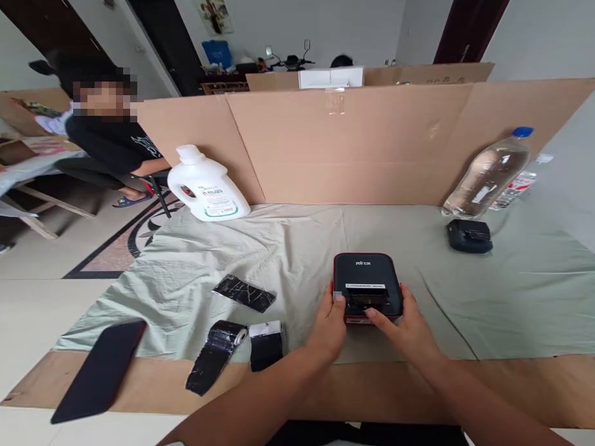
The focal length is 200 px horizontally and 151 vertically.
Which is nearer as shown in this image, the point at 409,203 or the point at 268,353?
the point at 268,353

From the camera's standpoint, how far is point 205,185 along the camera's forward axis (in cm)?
60.6

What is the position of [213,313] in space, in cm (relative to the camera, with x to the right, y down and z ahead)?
(-17.8, 25.8, 45.5)

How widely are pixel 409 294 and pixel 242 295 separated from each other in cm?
35.5

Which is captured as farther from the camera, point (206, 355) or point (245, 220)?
point (245, 220)

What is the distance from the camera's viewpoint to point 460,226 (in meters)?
0.505

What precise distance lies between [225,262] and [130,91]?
4.870 ft

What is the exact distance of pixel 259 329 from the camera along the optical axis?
0.393 m

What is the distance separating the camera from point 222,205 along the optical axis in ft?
2.201

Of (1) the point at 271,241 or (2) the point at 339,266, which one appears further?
(1) the point at 271,241

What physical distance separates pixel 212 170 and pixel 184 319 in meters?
0.478

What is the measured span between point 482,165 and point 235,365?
81.9 cm

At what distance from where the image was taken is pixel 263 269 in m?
0.531

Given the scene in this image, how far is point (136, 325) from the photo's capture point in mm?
467

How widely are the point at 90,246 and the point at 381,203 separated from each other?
1.980m

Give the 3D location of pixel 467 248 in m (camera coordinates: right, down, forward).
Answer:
(0.448, 0.087, 0.480)

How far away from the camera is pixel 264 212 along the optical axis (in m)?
0.746

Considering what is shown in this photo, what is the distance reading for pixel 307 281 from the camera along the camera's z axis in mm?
486

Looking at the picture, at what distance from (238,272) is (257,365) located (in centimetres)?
25.3

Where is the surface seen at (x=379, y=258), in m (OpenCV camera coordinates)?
(0.171, 0.095, 0.400)

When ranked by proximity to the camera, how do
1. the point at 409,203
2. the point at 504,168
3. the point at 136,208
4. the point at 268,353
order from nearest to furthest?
1. the point at 268,353
2. the point at 504,168
3. the point at 409,203
4. the point at 136,208

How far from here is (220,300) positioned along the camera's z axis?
0.474 meters

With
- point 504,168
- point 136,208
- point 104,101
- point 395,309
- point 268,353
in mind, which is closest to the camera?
point 395,309
